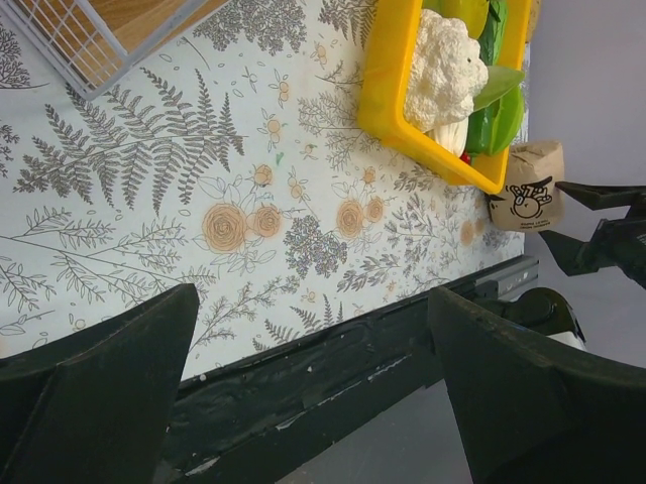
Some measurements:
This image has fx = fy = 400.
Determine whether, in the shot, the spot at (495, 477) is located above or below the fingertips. The spot at (495, 477) appears below the fingertips in the shot.
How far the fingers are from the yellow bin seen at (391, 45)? Looks like 316 mm.
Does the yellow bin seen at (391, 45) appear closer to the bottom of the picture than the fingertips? No.
